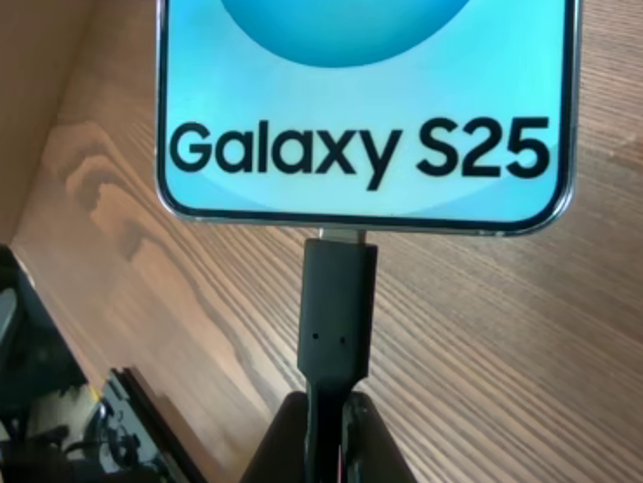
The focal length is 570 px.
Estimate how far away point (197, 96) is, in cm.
9.6
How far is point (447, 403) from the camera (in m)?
0.328
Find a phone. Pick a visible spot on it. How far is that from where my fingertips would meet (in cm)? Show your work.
Where the fingertips would meet: at (328, 419), depth ≈ 9.5 cm
Phone: at (367, 19), depth ≈ 8.7 cm
Forward = object depth - fingertip depth = 8.7 - 9.5 = -0.8 cm
Right of the fingertips ≈ 0.6 cm
Down from the fingertips ≈ -6.4 cm
Straight-line distance = √(forward² + right² + down²) = √((-0.8)² + 0.6² + (-6.4)²) = 6.5 cm
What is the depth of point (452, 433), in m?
0.323
